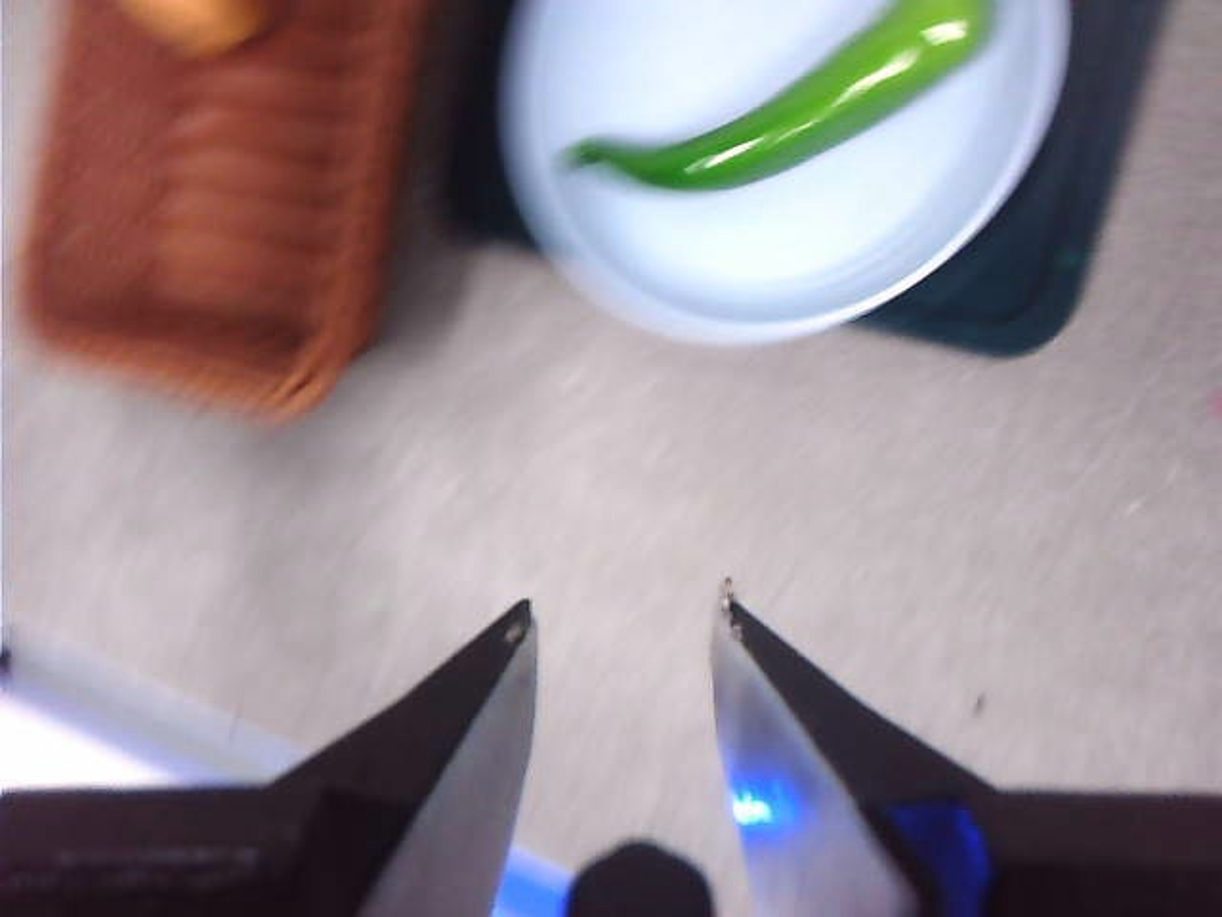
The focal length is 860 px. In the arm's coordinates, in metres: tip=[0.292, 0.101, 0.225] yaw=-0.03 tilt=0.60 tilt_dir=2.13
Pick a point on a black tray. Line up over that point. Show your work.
Black tray: at (1003, 297)
Spot straight below the gripper: (816, 585)
Gap right in the image ≈ 0.069 m
Gap up in the image ≈ 0.105 m
Image right, in the arm's axes = (cos(yaw), sin(yaw)) = (cos(-0.03), sin(-0.03)) = (1.000, -0.030)
Image up, in the arm's axes = (-sin(yaw), cos(yaw)) = (0.030, 1.000)
Move = gap right × image right + gap up × image up = 0.069 × (1.000, -0.030) + 0.105 × (0.030, 1.000) = (0.072, 0.103) m
Target = tip + move = (0.292, 0.101) + (0.072, 0.103) = (0.364, 0.204) m
Distance to move = √(0.072² + 0.103²) = 0.126 m
Lined up already (within 0.02 m)? 0.126 ≥ 0.02, so no
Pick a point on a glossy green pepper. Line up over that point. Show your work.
Glossy green pepper: at (923, 39)
Spot straight below the gripper: (816, 585)
Gap right in the image ≈ 0.045 m
Gap up in the image ≈ 0.183 m
Image right, in the arm's axes = (cos(yaw), sin(yaw)) = (cos(-0.03), sin(-0.03)) = (1.000, -0.030)
Image up, in the arm's axes = (-sin(yaw), cos(yaw)) = (0.030, 1.000)
Move = gap right × image right + gap up × image up = 0.045 × (1.000, -0.030) + 0.183 × (0.030, 1.000) = (0.050, 0.182) m
Target = tip + move = (0.292, 0.101) + (0.050, 0.182) = (0.342, 0.283) m
Distance to move = √(0.050² + 0.182²) = 0.189 m
Lined up already (within 0.02 m)? 0.189 ≥ 0.02, so no
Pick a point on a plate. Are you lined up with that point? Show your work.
Plate: at (783, 256)
Spot straight below the gripper: (816, 585)
Gap right in the image ≈ -0.009 m
Gap up in the image ≈ 0.128 m
Image right, in the arm's axes = (cos(yaw), sin(yaw)) = (cos(-0.03), sin(-0.03)) = (1.000, -0.030)
Image up, in the arm's axes = (-sin(yaw), cos(yaw)) = (0.030, 1.000)
Move = gap right × image right + gap up × image up = -0.009 × (1.000, -0.030) + 0.128 × (0.030, 1.000) = (-0.005, 0.128) m
Target = tip + move = (0.292, 0.101) + (-0.005, 0.128) = (0.287, 0.229) m
Distance to move = √((-0.005)² + 0.128²) = 0.128 m
Lined up (within 0.02 m)? 0.128 ≥ 0.02, so no
